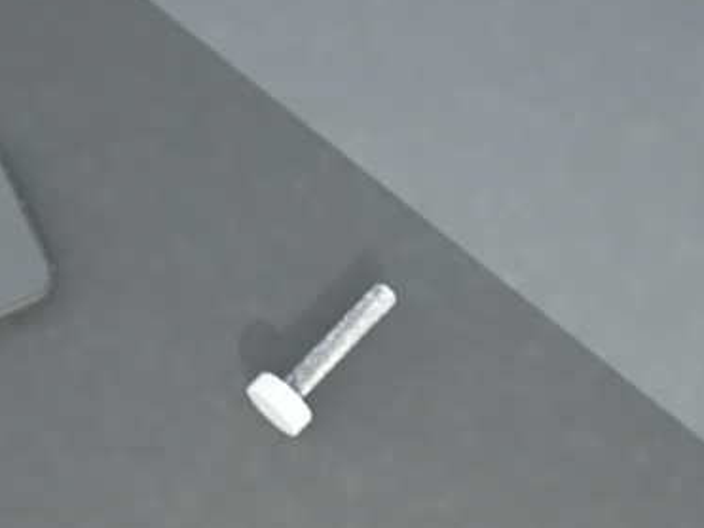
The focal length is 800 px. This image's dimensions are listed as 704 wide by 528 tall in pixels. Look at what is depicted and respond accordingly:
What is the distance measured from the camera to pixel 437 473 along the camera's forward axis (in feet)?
0.982

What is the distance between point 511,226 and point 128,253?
16.0 cm

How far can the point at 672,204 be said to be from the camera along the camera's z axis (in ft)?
1.194

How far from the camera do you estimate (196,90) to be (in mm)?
351

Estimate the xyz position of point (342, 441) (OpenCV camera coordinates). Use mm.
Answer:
(-4, 67, 299)

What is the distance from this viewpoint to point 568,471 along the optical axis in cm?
30.7

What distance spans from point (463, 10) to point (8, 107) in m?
0.210

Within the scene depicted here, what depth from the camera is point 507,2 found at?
15.59 inches

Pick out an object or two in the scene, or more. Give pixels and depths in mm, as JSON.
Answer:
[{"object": "bolt", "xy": [287, 394], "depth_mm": 279}]

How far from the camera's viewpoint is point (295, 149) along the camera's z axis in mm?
347

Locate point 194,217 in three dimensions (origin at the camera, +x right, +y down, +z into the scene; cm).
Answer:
(-6.4, -1.9, 32.7)

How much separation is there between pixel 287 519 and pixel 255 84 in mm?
186

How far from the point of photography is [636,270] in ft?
1.141

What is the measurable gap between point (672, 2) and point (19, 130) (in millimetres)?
313

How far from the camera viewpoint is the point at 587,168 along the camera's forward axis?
0.365m
